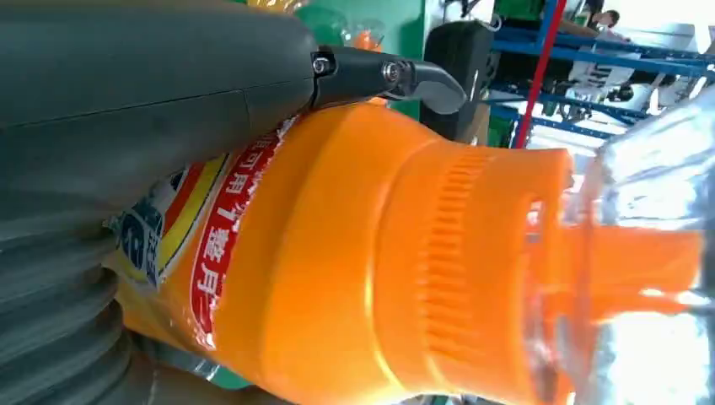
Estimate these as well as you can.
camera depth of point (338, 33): 52.1 cm
